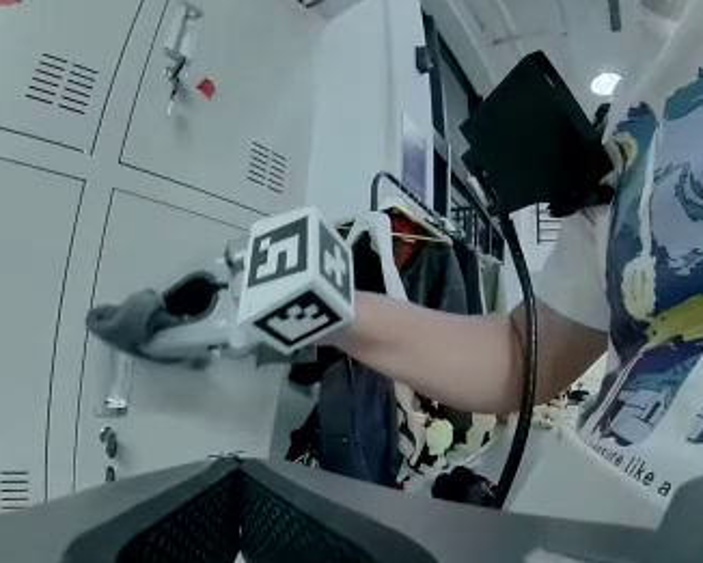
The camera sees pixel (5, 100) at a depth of 18.2 cm.
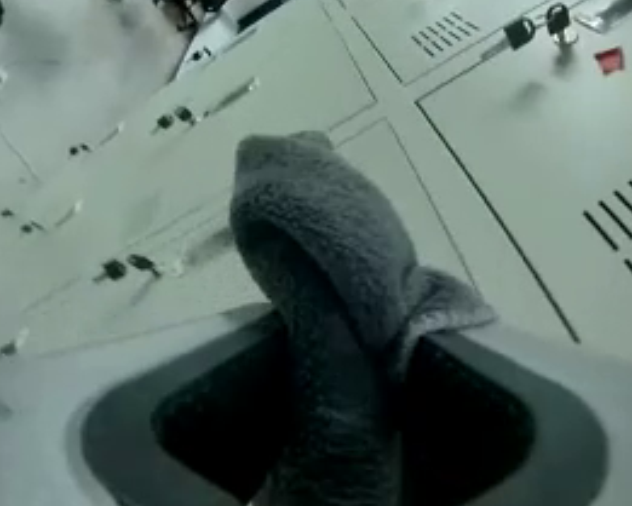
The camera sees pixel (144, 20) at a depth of 263.9 cm.
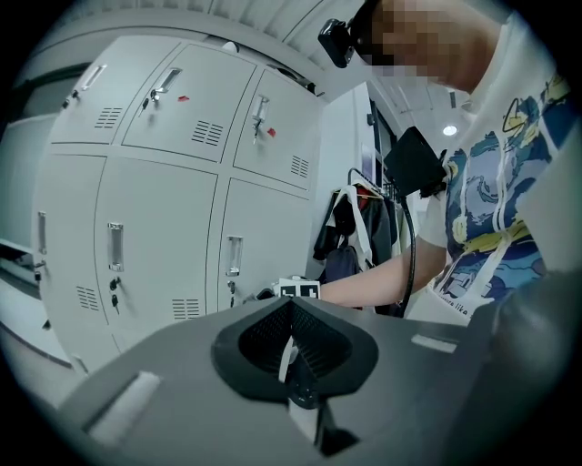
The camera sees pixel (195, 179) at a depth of 27.7 cm.
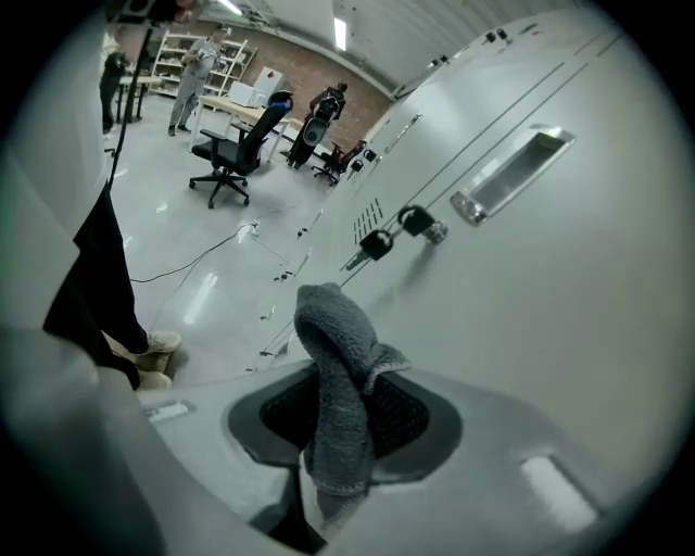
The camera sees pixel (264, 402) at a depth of 5.1 cm.
